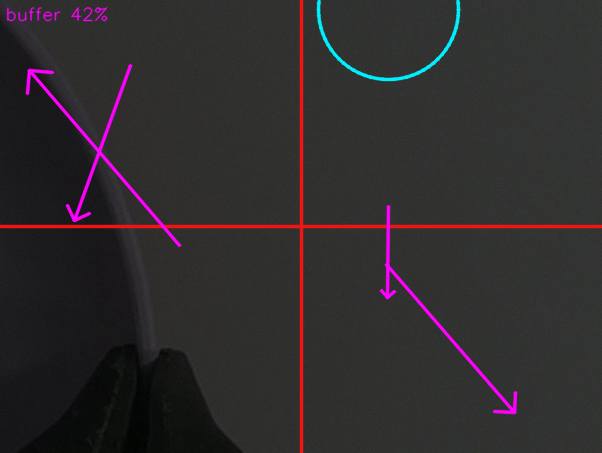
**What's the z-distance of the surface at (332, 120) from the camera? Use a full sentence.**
The surface at (332, 120) has a depth from the camera of 56 cm.

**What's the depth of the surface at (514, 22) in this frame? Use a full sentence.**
From where the picture was taken, the surface at (514, 22) is about 55 cm away.

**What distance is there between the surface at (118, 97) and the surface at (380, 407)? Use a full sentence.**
Between the surface at (118, 97) and the surface at (380, 407), the distance is 28 cm.

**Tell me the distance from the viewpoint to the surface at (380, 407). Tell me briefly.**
The scene depth at the surface at (380, 407) is 58 cm.

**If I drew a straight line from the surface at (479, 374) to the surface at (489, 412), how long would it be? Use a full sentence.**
The surface at (479, 374) and the surface at (489, 412) sit about 3 cm from each other.

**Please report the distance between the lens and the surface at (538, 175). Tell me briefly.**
The scene depth at the surface at (538, 175) is 55 cm.

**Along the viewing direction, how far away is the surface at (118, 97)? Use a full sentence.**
From the look of it, the surface at (118, 97) is 57 cm from the camera.

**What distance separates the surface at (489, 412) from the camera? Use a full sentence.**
The camera sees the surface at (489, 412) at a depth of 57 cm.

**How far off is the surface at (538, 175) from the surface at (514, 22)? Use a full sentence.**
distance from the surface at (514, 22) to the surface at (538, 175) is roughly 10 cm

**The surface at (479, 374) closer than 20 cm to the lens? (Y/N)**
N.

